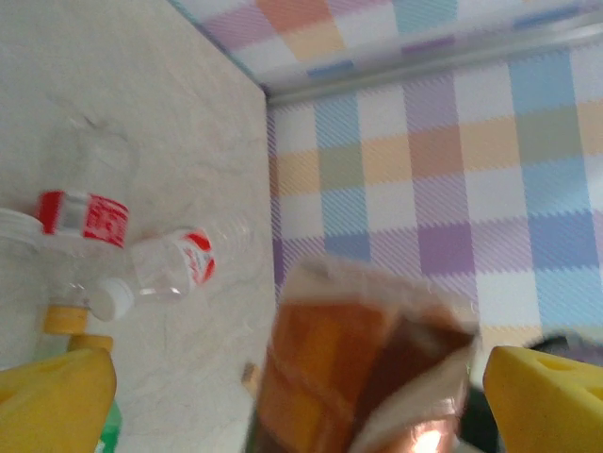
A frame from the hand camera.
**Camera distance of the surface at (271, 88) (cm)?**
74.4 cm.

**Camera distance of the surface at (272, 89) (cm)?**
74.6 cm.

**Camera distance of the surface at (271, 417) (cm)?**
14.4 cm.

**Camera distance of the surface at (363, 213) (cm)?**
70.8 cm.

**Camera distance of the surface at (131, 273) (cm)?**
33.6 cm.

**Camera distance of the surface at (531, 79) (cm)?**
61.7 cm.

